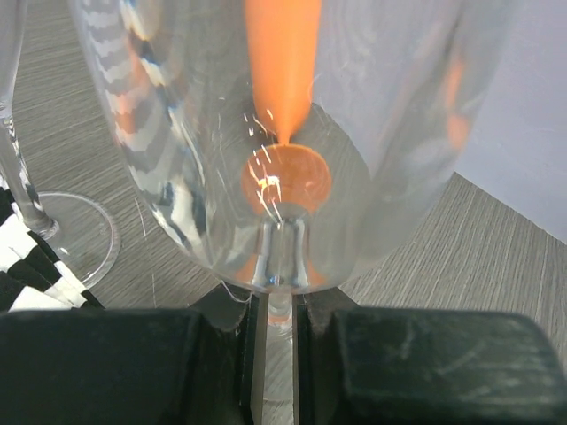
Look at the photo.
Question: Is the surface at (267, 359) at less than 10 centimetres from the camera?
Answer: Nope

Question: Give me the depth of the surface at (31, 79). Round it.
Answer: 25 centimetres

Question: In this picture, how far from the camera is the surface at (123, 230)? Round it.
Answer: 19 centimetres

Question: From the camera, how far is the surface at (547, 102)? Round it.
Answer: 31 centimetres

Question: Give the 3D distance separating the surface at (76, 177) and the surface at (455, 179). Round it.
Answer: 30 centimetres

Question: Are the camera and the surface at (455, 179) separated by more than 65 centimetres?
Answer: Nope

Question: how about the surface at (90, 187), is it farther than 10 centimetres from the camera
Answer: Yep

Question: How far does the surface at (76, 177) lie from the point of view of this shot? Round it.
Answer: 21 centimetres

